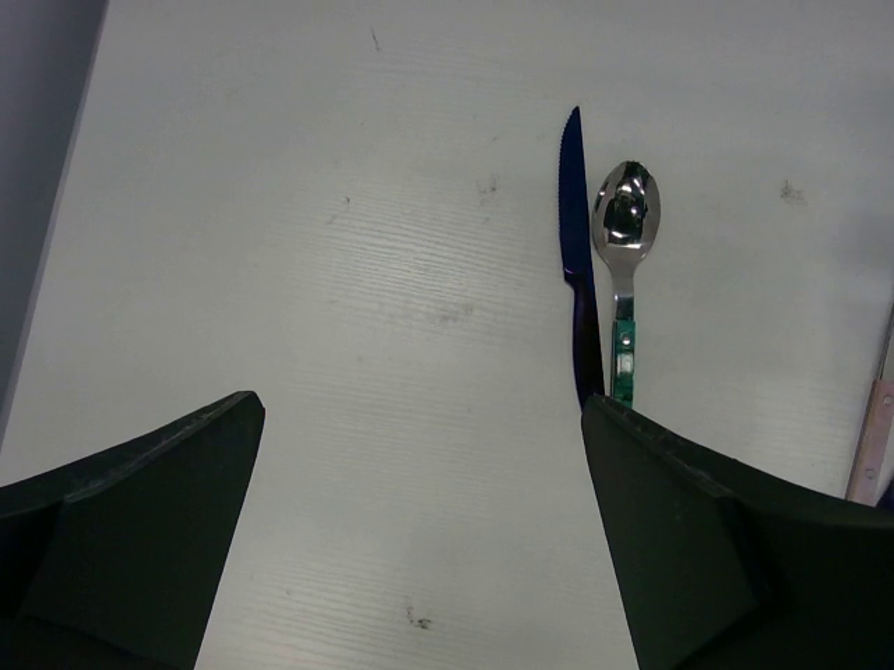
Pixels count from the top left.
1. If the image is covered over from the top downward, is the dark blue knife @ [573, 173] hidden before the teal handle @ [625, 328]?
yes
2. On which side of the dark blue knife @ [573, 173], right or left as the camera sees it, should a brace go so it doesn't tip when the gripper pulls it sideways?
left
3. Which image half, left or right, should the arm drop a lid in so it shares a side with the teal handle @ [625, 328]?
right
